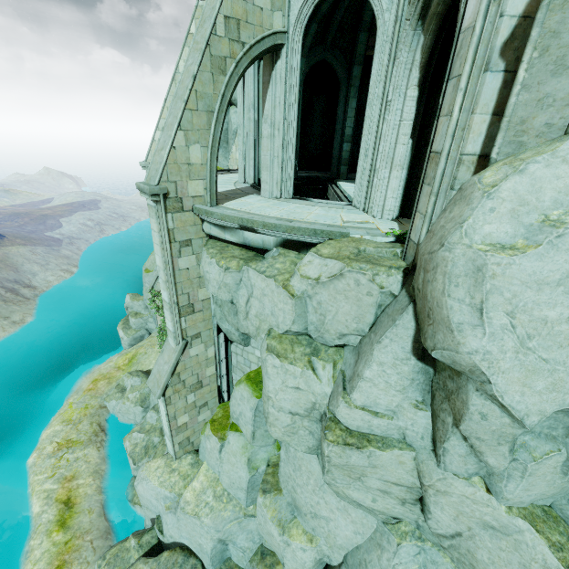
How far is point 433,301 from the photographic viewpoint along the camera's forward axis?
11.1ft

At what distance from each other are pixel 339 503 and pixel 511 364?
18.7 ft

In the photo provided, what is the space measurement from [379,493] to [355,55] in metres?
17.6

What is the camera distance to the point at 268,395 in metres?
6.33

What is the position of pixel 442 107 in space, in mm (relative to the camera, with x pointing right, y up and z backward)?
(2383, 2670, -4399)

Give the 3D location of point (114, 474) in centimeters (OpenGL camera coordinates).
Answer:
(-955, -1069, -1647)

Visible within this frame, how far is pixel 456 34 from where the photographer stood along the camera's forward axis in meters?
4.07

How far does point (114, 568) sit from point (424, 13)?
1768cm

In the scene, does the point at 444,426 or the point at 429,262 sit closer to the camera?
the point at 429,262

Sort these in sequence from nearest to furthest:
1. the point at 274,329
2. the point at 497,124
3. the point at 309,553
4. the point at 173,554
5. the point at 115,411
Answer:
the point at 497,124, the point at 274,329, the point at 309,553, the point at 173,554, the point at 115,411

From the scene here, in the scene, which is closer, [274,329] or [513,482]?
[513,482]

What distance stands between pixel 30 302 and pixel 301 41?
3647 centimetres

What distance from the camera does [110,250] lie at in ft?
161

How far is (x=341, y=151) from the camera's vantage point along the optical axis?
1669 centimetres

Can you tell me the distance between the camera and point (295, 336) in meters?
6.35

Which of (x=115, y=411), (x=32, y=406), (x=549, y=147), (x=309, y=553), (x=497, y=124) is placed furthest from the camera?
(x=32, y=406)

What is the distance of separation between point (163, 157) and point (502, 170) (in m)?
7.13

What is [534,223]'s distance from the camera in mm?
2852

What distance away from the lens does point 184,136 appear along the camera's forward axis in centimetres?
741

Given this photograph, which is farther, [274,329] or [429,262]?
[274,329]

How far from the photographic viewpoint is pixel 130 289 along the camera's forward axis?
39352 mm

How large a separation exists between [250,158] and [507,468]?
41.3 ft

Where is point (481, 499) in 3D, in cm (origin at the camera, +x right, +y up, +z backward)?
(267, -290, -393)
